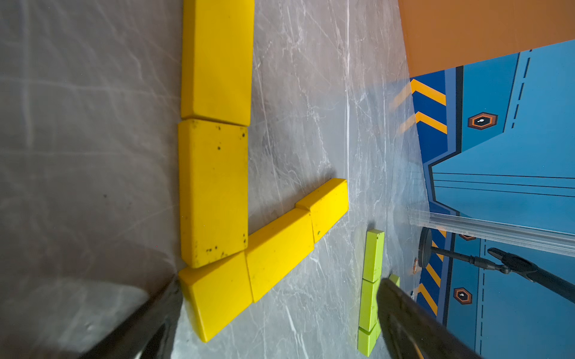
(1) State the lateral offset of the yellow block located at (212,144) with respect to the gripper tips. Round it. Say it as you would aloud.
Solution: left: three centimetres
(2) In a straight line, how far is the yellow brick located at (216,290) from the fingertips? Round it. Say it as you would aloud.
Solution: three centimetres
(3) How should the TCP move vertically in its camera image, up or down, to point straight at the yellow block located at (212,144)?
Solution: up
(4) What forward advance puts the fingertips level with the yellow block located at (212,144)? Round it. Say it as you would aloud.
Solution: two centimetres
